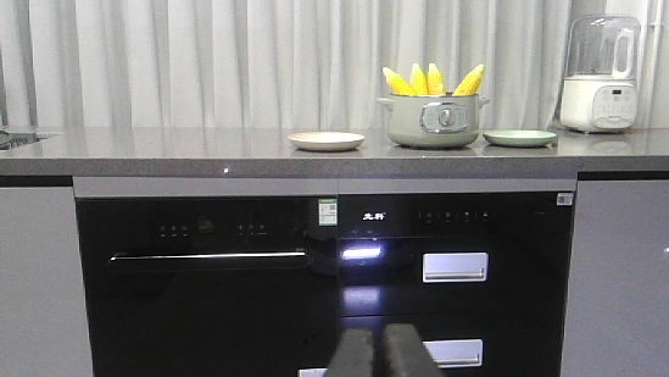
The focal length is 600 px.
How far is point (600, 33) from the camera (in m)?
1.939
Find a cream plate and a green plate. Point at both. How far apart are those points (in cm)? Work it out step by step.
Cream plate: at (325, 140), depth ≈ 157.2 cm
Green plate: at (519, 138), depth ≈ 156.2 cm
Offset across the image ≈ 50.1 cm
Depth offset = 157.2 - 156.2 = 1.0 cm
Total distance = √(offset across the image² + depth offset²) = √(50.1² + 1.0²) = 50.1 cm
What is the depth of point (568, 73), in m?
2.016
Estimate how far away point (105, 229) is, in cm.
136.2
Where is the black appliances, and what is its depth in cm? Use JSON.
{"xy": [218, 303], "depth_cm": 143.8}
